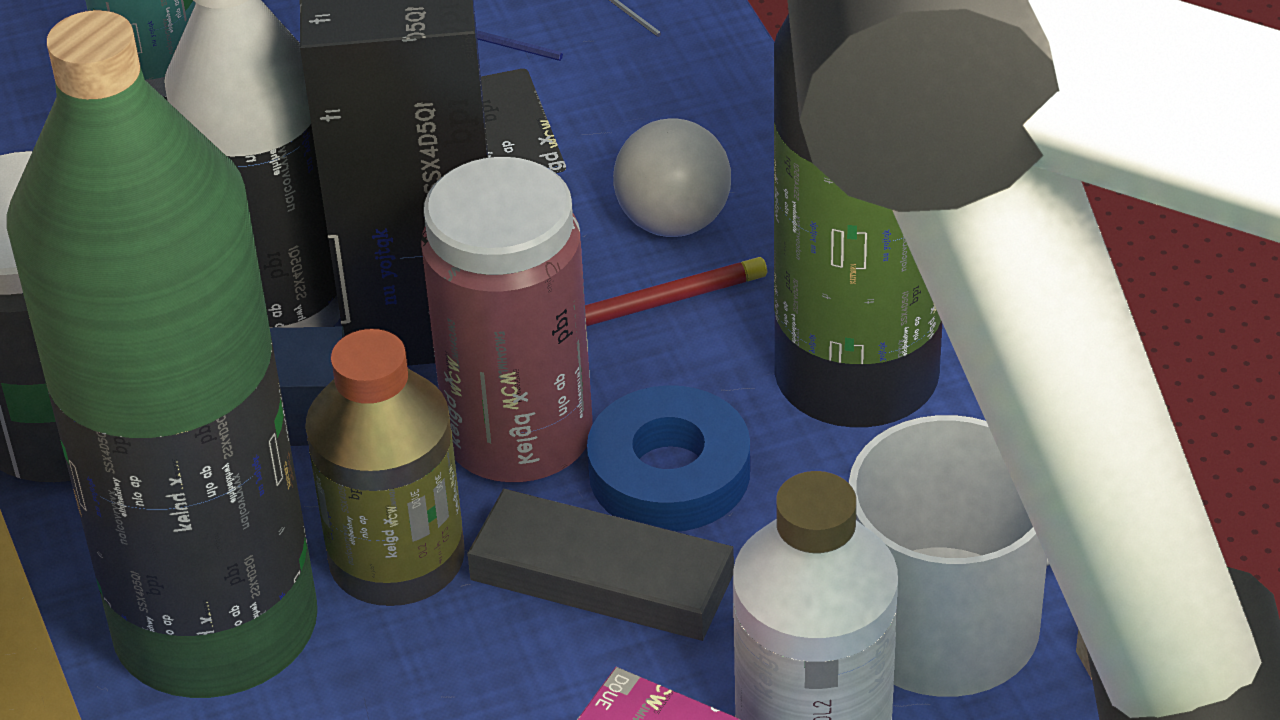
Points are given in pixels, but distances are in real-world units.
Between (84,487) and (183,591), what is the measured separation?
0.060 metres

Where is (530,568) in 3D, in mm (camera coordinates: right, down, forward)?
(-46, 88, 1186)

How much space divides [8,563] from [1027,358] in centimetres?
46.8

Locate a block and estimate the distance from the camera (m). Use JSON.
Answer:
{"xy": [602, 564], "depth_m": 1.185}

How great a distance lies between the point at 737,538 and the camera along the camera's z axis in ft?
4.003

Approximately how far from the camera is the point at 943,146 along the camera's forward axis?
0.748 meters

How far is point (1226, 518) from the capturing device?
7.210 feet

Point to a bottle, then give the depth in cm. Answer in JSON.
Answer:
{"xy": [815, 610], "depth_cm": 105.2}

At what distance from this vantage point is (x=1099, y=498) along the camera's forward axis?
862 millimetres

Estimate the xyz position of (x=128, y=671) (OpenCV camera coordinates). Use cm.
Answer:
(-21.5, 13.1, 117.8)

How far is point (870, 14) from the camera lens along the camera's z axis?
72.3 cm

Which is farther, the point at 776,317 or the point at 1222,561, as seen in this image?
the point at 776,317

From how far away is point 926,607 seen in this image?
1.117m

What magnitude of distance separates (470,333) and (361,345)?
5.9 centimetres

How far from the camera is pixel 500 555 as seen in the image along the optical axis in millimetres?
1191

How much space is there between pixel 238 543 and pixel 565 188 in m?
0.203

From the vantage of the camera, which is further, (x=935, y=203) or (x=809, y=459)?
(x=809, y=459)

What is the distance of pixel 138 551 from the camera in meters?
1.106

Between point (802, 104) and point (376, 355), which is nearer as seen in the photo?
point (802, 104)
